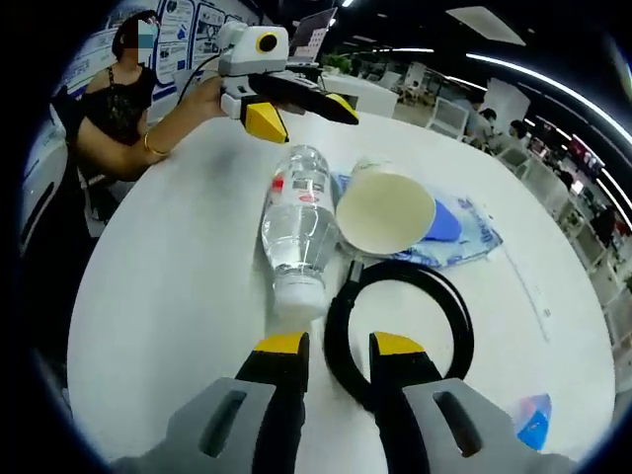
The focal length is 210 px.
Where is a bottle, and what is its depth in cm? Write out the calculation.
Position in the image: (299, 229)
Edges: (262, 233), (338, 233)
Apparent span = 338 - 262 = 76 px
Real span ≈ 5.5 cm
Distance from the camera = focal length * real span / apparent span = 210 * 5.5 / 76 = 15.2 cm
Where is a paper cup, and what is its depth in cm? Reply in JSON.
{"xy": [385, 211], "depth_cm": 15.1}
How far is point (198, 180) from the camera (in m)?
0.237
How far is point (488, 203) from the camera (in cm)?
35.6
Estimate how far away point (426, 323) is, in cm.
16.3
